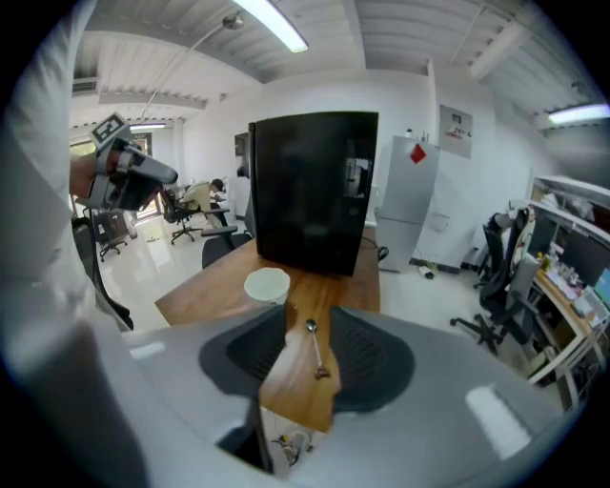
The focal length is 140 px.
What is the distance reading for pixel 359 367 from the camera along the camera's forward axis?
69 millimetres

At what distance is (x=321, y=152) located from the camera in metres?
0.323

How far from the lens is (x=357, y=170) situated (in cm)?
31.2

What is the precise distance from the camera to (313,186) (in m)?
0.366

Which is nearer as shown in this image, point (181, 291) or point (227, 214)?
point (181, 291)

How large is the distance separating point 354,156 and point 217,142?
11.177 feet

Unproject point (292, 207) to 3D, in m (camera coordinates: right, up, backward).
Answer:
(-0.045, 0.093, -0.414)

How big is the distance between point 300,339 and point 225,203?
10.442 ft

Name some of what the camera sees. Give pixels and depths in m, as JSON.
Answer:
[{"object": "spoon", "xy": [311, 325], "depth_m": 0.303}, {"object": "cup", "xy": [268, 283], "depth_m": 0.360}]

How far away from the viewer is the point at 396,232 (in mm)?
1414

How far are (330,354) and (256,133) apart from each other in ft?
1.953

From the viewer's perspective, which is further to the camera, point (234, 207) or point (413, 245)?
point (234, 207)

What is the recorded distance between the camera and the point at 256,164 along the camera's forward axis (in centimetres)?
39.9

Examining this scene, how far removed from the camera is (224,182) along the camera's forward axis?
262.4 centimetres

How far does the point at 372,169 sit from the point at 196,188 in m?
2.693

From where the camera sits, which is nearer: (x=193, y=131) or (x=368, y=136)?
(x=368, y=136)

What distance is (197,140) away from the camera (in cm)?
255.2

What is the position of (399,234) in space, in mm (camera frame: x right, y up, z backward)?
(1018, 42, -1418)
